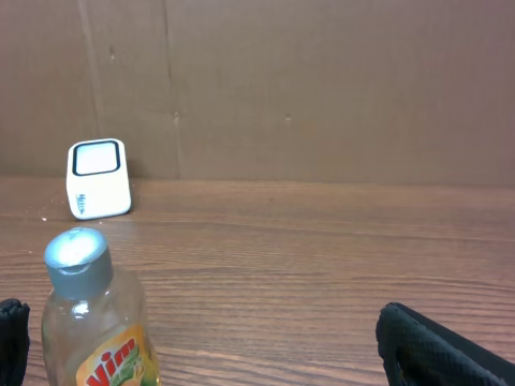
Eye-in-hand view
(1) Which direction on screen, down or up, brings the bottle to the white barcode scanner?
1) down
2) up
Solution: 2
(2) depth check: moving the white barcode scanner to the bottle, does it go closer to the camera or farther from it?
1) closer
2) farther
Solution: 1
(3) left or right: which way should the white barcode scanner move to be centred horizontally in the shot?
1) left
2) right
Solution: 2
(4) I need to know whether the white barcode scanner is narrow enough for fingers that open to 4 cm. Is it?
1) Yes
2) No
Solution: 2
